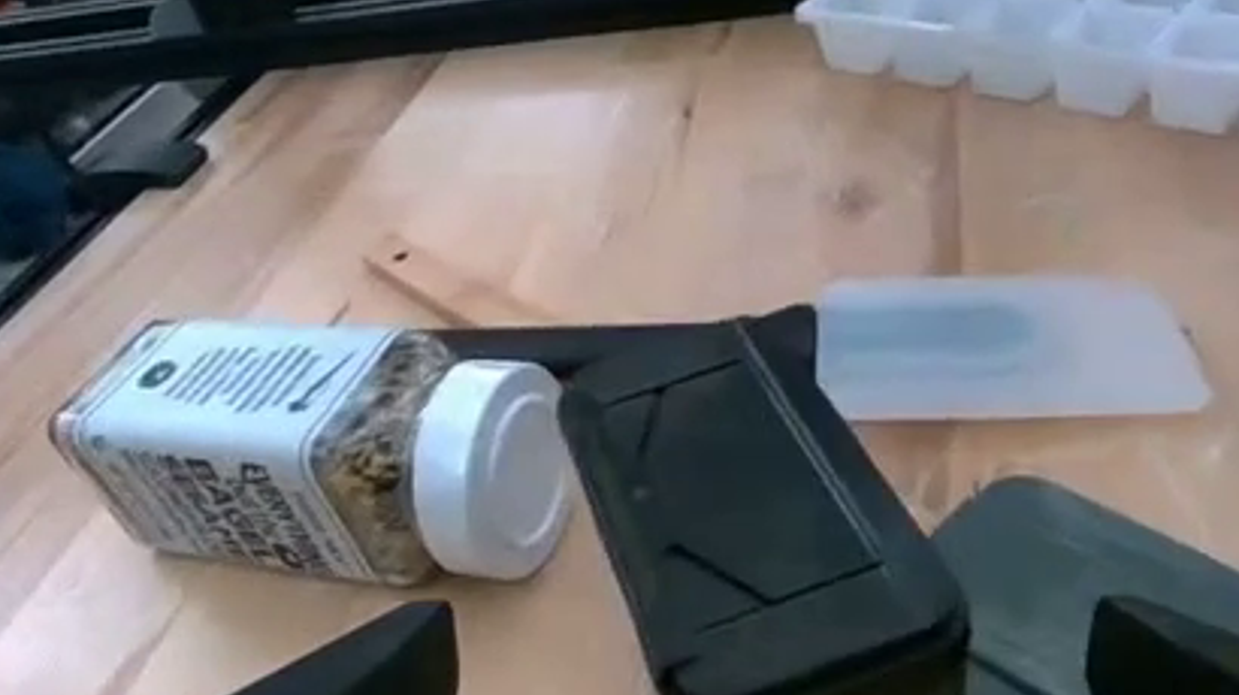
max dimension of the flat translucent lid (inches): 3.4
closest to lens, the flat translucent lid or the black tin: black tin
